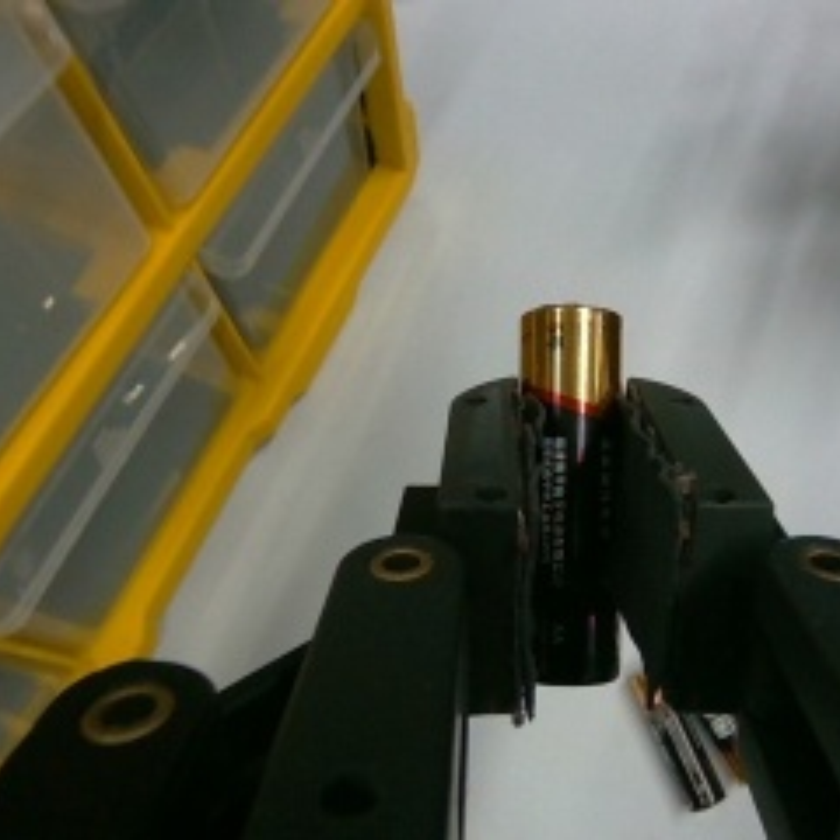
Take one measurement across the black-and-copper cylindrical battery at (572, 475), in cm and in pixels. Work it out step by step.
Real size ≈ 4.5 cm
Opposite edges: (572, 306), (572, 684)
Size in the image = 684 − 306 = 378 px
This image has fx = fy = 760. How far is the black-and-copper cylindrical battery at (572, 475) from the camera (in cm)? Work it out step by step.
Depth = focal length × real size / size in the image = 760 × 4.5 / 378 = 9.0 cm
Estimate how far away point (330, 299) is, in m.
0.33
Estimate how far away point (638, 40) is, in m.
0.42
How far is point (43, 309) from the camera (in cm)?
19.0
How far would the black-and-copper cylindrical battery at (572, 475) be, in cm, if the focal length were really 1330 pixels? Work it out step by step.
Depth = focal length × real size / size in the image = 1330 × 4.5 / 378 = 15.8 cm
